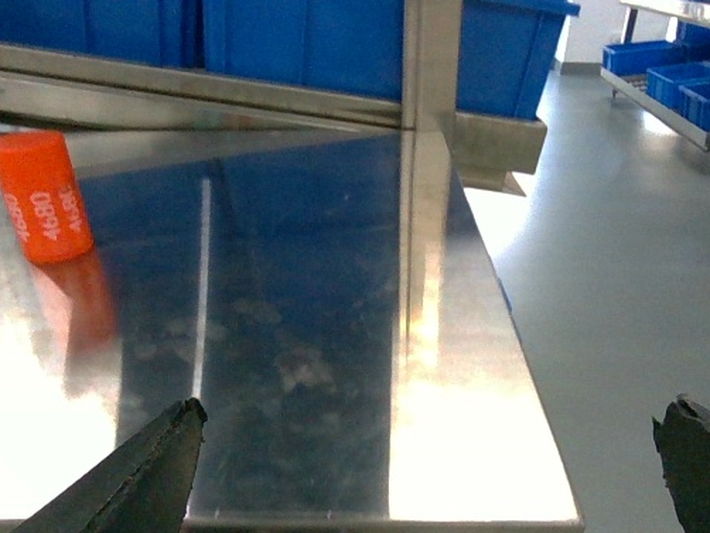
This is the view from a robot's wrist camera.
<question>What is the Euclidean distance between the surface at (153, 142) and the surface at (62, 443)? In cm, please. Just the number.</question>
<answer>48.9</answer>
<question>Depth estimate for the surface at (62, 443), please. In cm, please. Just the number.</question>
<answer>25.7</answer>
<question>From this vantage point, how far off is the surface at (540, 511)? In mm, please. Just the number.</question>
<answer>220</answer>
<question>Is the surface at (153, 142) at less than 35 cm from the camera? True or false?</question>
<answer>False.</answer>
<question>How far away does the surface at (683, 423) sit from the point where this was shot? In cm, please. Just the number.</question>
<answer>8.9</answer>
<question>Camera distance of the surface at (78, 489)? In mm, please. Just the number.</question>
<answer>78</answer>
